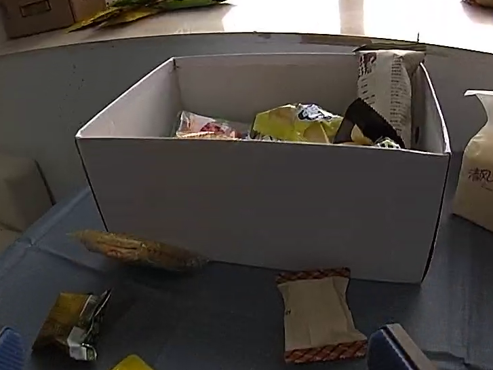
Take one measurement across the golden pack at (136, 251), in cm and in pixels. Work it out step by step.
Actual span ≈ 10.8 cm
Edge pixels: (74, 236), (197, 267)
Apparent span = sqrt((197 - 74)^2 + (267 - 236)^2) = 127 px
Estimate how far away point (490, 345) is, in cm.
23.3
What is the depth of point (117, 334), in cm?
31.6
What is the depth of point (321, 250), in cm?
31.2
